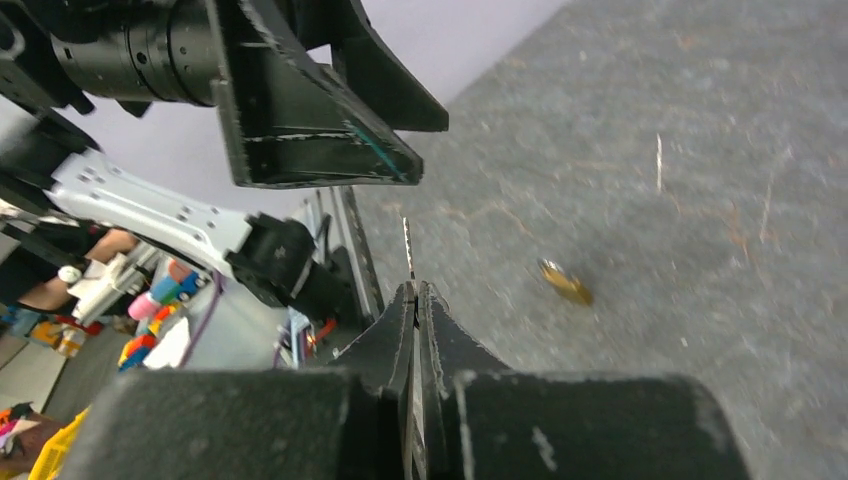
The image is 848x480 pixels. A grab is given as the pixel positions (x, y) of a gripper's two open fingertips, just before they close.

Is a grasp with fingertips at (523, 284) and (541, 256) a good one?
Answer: No

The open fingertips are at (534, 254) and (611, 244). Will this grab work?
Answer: No

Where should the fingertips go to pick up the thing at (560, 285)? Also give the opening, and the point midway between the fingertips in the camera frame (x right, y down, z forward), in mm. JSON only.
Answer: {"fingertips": [[552, 303], [577, 268]], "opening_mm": 38, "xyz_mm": [123, 38, 372]}

